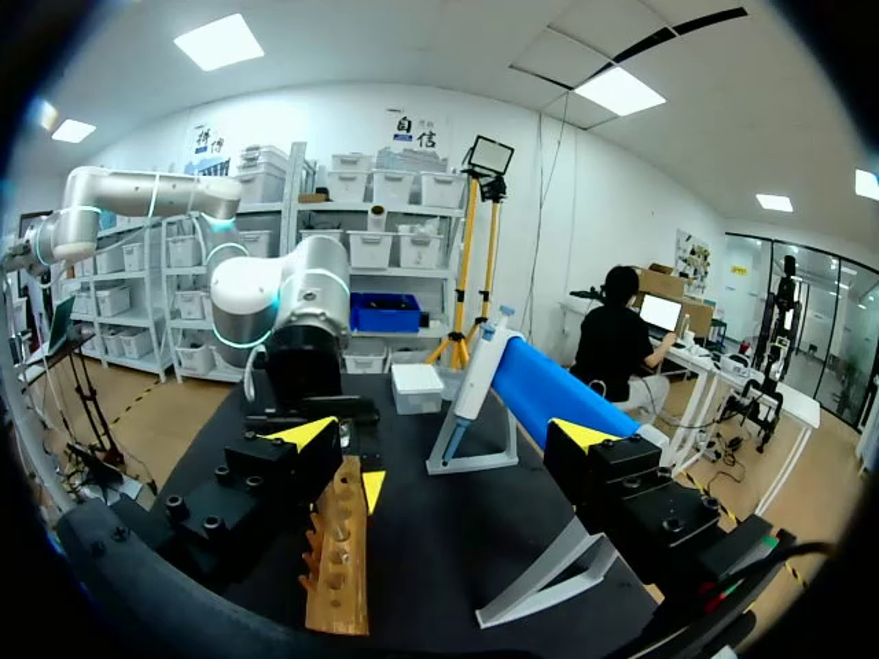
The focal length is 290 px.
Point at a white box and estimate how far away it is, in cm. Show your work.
Location: (416, 385)
Edge pixels: (393, 389), (442, 389)
Size in the image = 442 - 393 = 49 px
Actual size: about 10.8 cm
Distance = focal length * actual size / size in the image = 290 * 10.8 / 49 = 63.9 cm
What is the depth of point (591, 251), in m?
2.735
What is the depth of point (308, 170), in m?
1.842
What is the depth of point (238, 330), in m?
0.325
